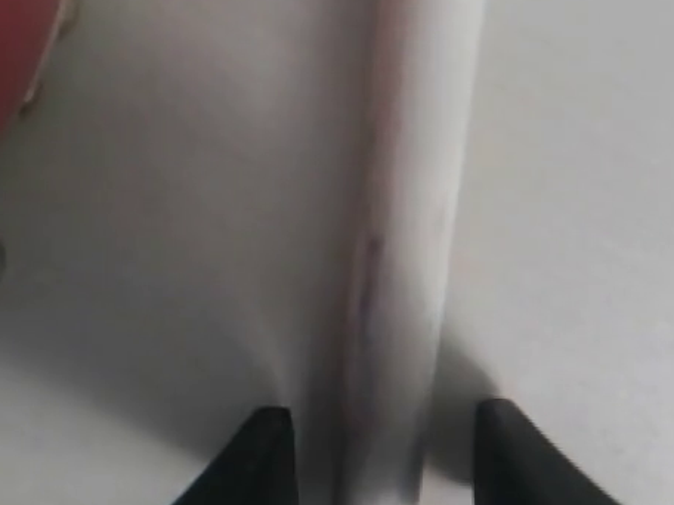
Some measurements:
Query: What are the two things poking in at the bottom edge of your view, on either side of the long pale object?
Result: Your gripper's fingers
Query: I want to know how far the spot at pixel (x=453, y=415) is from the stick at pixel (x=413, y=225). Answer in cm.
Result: 3.4 cm or so.
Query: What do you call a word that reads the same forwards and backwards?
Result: A word that reads the same both ways is called a palindrome.
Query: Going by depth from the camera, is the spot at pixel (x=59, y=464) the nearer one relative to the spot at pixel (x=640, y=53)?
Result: no
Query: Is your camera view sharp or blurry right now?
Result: It is blurry, with soft edges and little fine detail.
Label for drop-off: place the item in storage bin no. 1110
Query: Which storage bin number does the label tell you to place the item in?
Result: Bin no. 1110
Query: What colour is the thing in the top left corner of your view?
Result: Red
